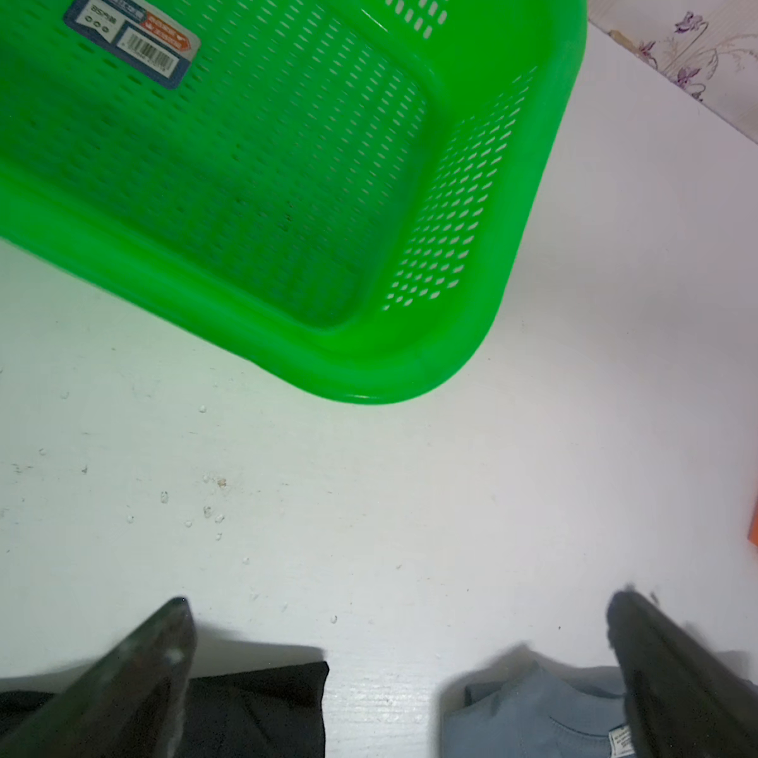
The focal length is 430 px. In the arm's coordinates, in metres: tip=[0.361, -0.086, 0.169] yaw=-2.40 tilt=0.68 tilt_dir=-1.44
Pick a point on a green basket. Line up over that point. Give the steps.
Green basket: at (298, 201)
Going straight down, the gripper lands at: (288, 491)
Gap right in the picture ≈ 0.003 m
Gap up in the picture ≈ 0.157 m
Picture right, in the arm's axes = (cos(yaw), sin(yaw)) = (cos(-2.40), sin(-2.40)) = (-0.737, -0.675)
Picture up, in the arm's axes = (-sin(yaw), cos(yaw)) = (0.675, -0.737)
Move = gap right × picture right + gap up × picture up = 0.003 × (-0.737, -0.675) + 0.157 × (0.675, -0.737) = (0.104, -0.118) m
New position = tip + move = (0.361, -0.086) + (0.104, -0.118) = (0.465, -0.204) m
Length of the move = √(0.104² + (-0.118)²) = 0.157 m
Lined up already (within 0.02 m)? 0.157 ≥ 0.02, so no
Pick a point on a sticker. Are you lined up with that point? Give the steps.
Sticker: at (126, 27)
Going straight down, the gripper lands at: (288, 491)
Gap right in the picture ≈ -0.087 m
Gap up in the picture ≈ 0.230 m
Picture right, in the arm's axes = (cos(yaw), sin(yaw)) = (cos(-2.40), sin(-2.40)) = (-0.737, -0.675)
Picture up, in the arm's axes = (-sin(yaw), cos(yaw)) = (0.675, -0.737)
Move = gap right × picture right + gap up × picture up = -0.087 × (-0.737, -0.675) + 0.230 × (0.675, -0.737) = (0.219, -0.111) m
New position = tip + move = (0.361, -0.086) + (0.219, -0.111) = (0.580, -0.197) m
Length of the move = √(0.219² + (-0.111)²) = 0.246 m
Lined up (within 0.02 m)? 0.246 ≥ 0.02, so no
